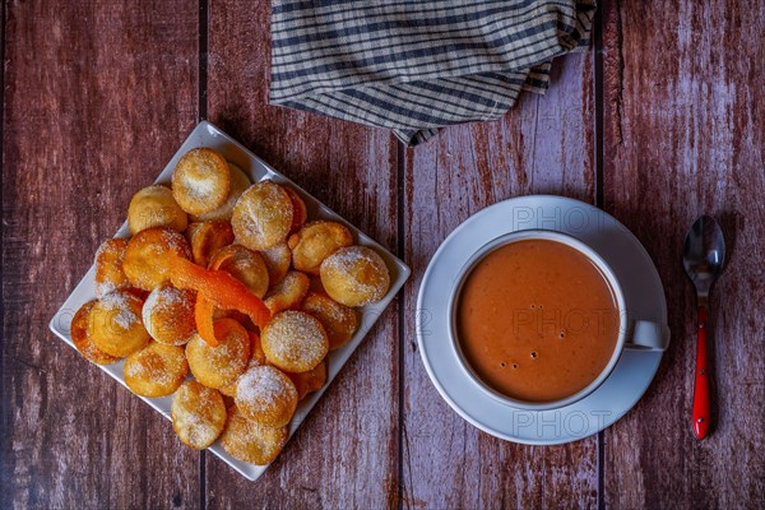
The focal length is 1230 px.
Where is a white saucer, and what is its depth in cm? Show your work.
Pixel: (616, 259)
Edges: (506, 437), (575, 200)
Span in the image = sqrt((575 - 506)**2 + (437 - 200)**2) = 247 px
Physical span ~ 15.3 cm
Depth = focal length * physical span / span in the image = 1230 * 15.3 / 247 = 76.2 cm
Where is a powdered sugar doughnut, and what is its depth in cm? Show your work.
Pixel: (221, 355)
Edges: (198, 380), (244, 328)
Span in the image = sqrt((244 - 198)**2 + (380 - 328)**2) = 69 px
Physical span ~ 4.3 cm
Depth = focal length * physical span / span in the image = 1230 * 4.3 / 69 = 76.7 cm
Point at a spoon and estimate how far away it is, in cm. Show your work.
Pixel: (703, 279)
Edges: (700, 437), (705, 216)
Span in the image = sqrt((705 - 700)**2 + (437 - 216)**2) = 221 px
Physical span ~ 14.1 cm
Depth = focal length * physical span / span in the image = 1230 * 14.1 / 221 = 78.5 cm
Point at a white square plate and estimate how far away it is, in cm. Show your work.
Pixel: (315, 213)
Edges: (68, 297), (404, 264)
Span in the image = sqrt((404 - 68)**2 + (297 - 264)**2) = 338 px
Physical span ~ 21.6 cm
Depth = focal length * physical span / span in the image = 1230 * 21.6 / 338 = 78.6 cm
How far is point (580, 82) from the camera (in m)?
0.795
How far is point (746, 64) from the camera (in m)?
0.792
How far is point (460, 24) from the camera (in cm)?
76.8
